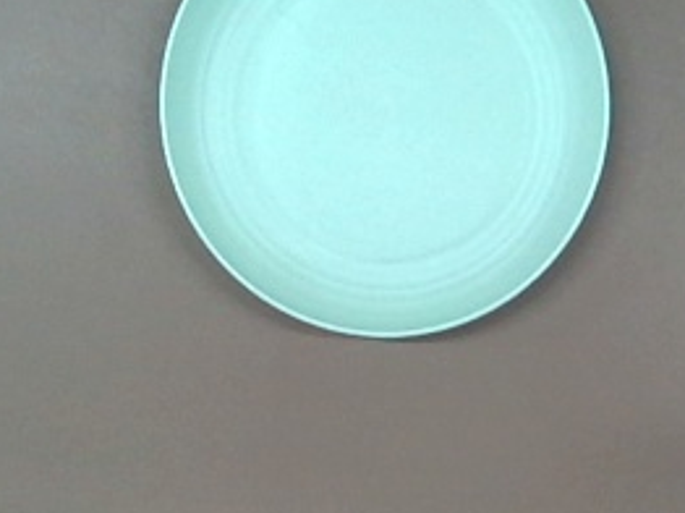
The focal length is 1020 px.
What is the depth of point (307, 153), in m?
0.534
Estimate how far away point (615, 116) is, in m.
0.531
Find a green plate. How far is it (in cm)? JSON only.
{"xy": [388, 103], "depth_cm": 53.0}
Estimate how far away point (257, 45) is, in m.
0.522
